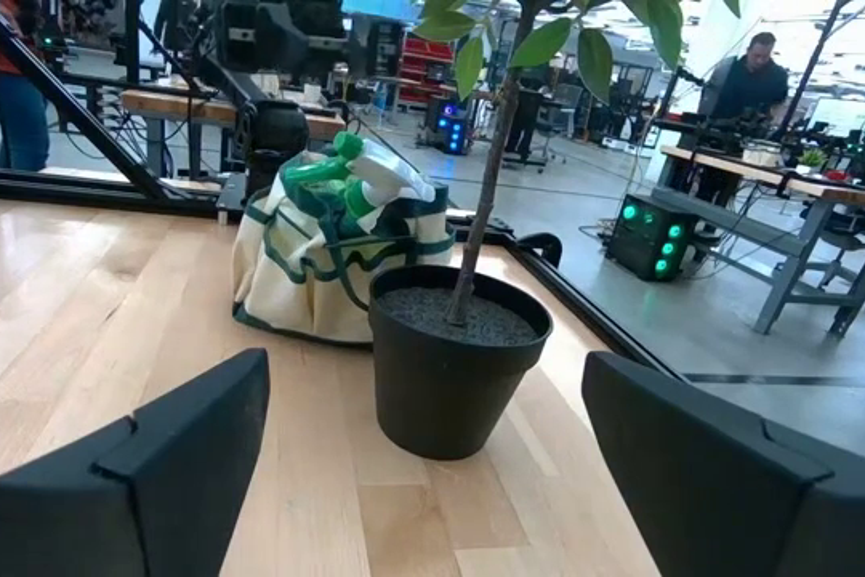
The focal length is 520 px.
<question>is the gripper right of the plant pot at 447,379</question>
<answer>No.</answer>
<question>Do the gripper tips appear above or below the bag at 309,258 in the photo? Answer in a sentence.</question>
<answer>The gripper tips appear below the bag at 309,258 in the photo.</answer>
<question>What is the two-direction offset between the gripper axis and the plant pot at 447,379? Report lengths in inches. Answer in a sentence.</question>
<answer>In the end effector's frame, pointing the fingers straight at the plant pot at 447,379 calls for a shift of 1.0in right and 4.0in down.</answer>
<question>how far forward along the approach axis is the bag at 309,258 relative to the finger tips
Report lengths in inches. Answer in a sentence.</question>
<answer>The approach depth from the fingertips to the bag at 309,258 is about 11.3in.</answer>
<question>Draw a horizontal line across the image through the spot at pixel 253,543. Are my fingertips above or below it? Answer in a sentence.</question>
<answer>In the image, the fingertips are above the spot at pixel 253,543.</answer>
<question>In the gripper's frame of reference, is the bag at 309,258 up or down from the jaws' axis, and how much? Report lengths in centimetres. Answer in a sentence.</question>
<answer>The up/down offset of the bag at 309,258 from the tool axis, in the gripper's frame, is 6.5cm down.</answer>
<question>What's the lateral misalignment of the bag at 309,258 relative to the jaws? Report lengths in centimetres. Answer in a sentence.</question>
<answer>Measured sideways from the fingers, the position of the bag at 309,258 is 6.8cm left.</answer>
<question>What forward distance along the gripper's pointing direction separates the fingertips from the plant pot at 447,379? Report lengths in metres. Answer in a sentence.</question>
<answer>Ignoring sideways offset, the plant pot at 447,379 is ahead of the fingertips along the gripper's axis by 0.168m.</answer>
